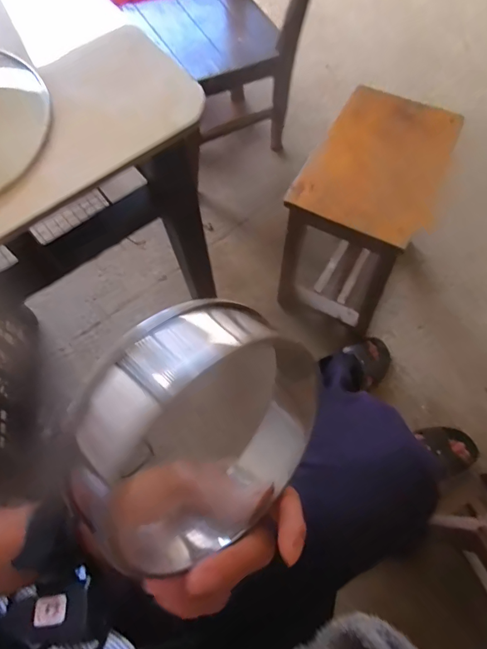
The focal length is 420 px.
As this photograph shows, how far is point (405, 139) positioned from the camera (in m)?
0.767

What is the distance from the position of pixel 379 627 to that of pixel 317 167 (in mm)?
684

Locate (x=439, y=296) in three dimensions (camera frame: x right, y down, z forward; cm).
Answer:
(51.9, -7.4, 111.2)

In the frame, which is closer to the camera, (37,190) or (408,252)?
(37,190)

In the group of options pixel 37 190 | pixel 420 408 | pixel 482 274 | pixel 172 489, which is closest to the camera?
pixel 172 489

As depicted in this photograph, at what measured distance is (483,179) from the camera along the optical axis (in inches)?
47.71

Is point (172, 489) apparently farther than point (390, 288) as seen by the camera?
No

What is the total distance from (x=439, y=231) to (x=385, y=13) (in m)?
0.942

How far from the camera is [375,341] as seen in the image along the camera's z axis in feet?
3.528

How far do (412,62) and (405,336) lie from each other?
101.0cm

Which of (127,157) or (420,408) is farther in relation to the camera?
(420,408)

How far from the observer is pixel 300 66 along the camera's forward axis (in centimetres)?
133.0

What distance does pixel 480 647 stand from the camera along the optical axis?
755 mm

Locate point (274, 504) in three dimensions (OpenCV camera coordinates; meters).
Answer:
(0.019, 0.111, 0.259)

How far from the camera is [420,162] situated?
2.447ft

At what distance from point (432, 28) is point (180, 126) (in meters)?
1.555

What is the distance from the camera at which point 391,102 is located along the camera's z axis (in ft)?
2.646

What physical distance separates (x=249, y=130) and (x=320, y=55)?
0.398 metres

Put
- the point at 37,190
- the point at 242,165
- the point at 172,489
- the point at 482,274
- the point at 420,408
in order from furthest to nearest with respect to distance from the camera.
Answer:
the point at 242,165 → the point at 482,274 → the point at 420,408 → the point at 37,190 → the point at 172,489

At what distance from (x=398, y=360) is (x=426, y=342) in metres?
0.091

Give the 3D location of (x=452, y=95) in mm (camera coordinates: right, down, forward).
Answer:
(702, -767, 1403)

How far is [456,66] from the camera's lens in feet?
4.692

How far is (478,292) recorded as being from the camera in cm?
110.7
